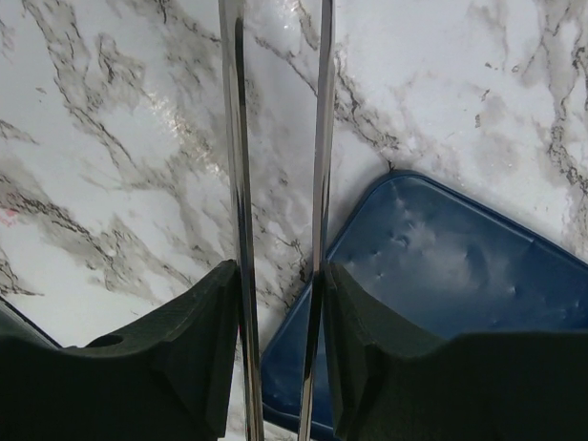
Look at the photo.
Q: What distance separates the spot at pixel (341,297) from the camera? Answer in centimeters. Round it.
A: 10 centimeters
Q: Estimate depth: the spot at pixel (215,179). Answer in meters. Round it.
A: 0.20 meters
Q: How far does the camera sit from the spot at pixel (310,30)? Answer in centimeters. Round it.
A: 17 centimeters
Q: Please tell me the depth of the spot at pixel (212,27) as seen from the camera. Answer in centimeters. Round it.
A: 17 centimeters
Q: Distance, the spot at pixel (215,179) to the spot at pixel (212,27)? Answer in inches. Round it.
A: 3 inches
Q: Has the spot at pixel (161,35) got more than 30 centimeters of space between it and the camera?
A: Nope
